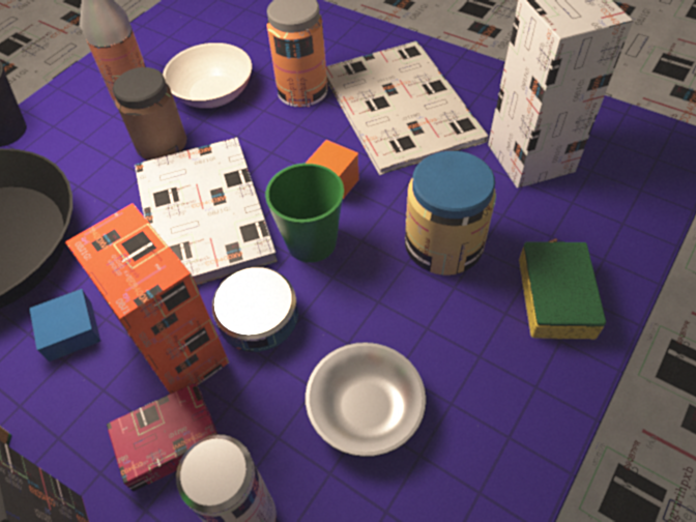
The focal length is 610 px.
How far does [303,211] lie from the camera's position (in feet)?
2.27

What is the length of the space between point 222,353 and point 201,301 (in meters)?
0.09

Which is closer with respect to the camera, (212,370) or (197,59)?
(212,370)

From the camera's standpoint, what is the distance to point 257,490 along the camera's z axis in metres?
0.44

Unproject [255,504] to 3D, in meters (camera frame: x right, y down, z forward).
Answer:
(-0.067, 0.177, 0.442)

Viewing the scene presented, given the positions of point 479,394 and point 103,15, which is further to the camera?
point 103,15

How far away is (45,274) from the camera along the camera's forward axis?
67.2 centimetres

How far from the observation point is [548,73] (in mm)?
600

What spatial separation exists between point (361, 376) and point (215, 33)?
61.4cm

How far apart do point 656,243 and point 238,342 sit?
460 millimetres

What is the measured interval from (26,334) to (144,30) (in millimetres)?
538

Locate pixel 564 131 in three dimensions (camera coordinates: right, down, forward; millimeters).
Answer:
(235, -141, 675)

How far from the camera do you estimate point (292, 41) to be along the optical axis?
739 millimetres

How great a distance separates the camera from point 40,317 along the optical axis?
0.62 metres

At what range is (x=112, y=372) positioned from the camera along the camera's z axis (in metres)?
0.61

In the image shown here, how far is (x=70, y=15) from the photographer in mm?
2166

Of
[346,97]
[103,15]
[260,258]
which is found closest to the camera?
[260,258]
